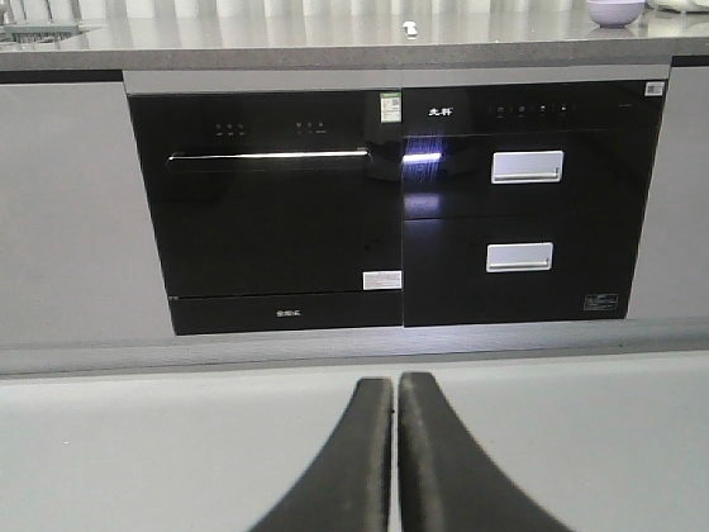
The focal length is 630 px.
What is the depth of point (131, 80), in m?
1.315
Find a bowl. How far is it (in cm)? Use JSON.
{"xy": [609, 12], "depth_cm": 144.2}
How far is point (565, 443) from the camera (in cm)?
139.4
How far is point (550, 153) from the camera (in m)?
1.440
